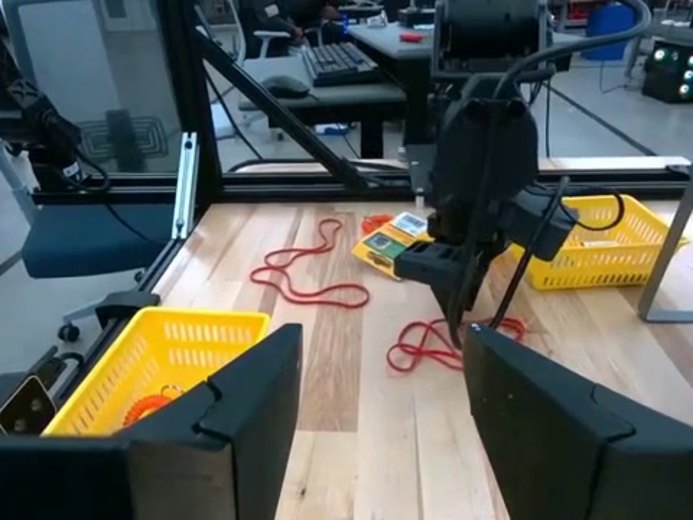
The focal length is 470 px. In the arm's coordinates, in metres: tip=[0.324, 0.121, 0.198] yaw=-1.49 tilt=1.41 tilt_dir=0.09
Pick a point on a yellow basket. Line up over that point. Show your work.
Yellow basket: pixel (179, 344)
Where the gripper would land: below the image
Offset right in the image: about -0.155 m
Offset up in the image: about 0.220 m
Image right, in the arm's axes = (cos(yaw), sin(yaw)) = (cos(-1.49), sin(-1.49)) = (0.081, -0.997)
Image up, in the arm's axes = (-sin(yaw), cos(yaw)) = (0.997, 0.081)
Move = offset right * image right + offset up * image up = -0.155 * (0.081, -0.997) + 0.220 * (0.997, 0.081) = (0.207, 0.172) m
New position = tip + move = (0.324, 0.121) + (0.207, 0.172) = (0.531, 0.293) m
Distance to move = sqrt(0.207^2 + 0.172^2) = 0.269 m
Already lined up (within 0.02 m)? 0.269 >= 0.02, so no
